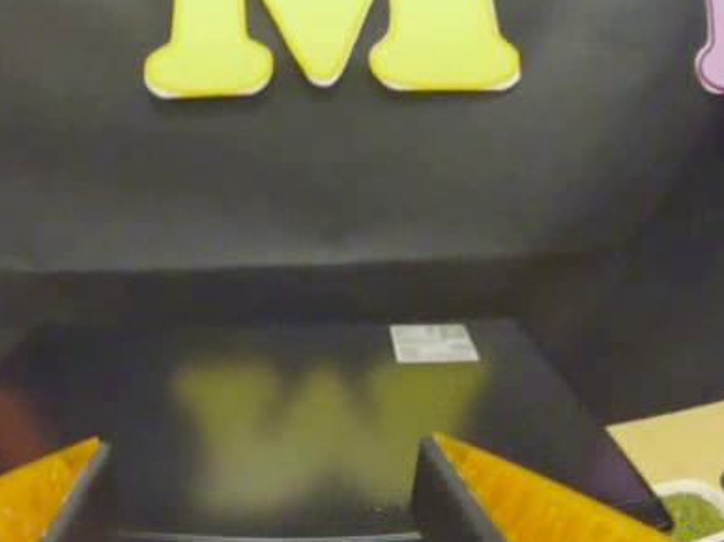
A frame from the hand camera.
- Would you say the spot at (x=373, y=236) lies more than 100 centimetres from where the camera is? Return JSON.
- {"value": false}
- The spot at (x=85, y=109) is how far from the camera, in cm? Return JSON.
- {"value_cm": 48.7}
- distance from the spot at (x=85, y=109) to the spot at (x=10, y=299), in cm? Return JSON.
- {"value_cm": 22.4}
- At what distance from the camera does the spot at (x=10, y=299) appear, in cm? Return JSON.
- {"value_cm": 50.9}
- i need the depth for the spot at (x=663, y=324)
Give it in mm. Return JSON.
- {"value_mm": 661}
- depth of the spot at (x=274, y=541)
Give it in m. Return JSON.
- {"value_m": 0.204}
